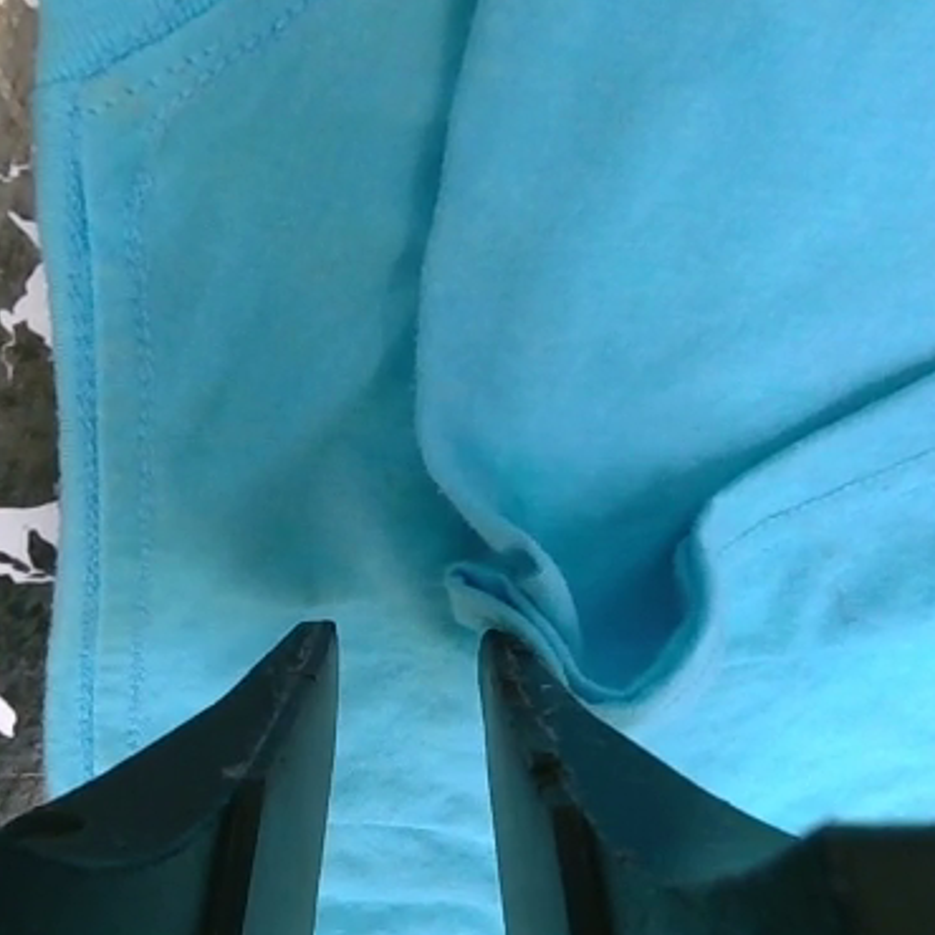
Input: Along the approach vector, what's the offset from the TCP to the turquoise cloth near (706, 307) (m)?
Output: ~0.033 m
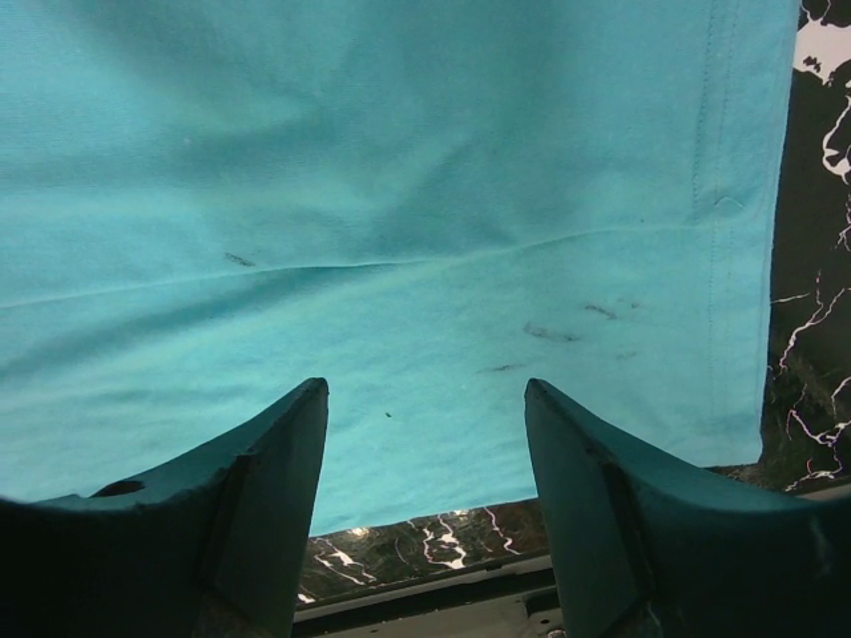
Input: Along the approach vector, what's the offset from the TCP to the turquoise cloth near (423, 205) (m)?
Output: ~0.066 m
